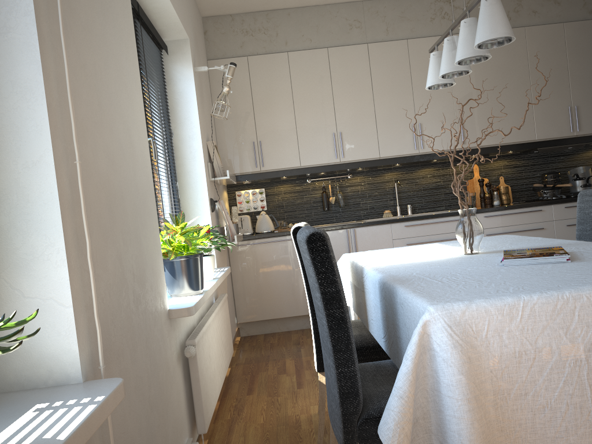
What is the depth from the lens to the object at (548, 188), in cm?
480.2
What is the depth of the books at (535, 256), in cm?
174.7
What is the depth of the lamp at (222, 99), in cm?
360.9
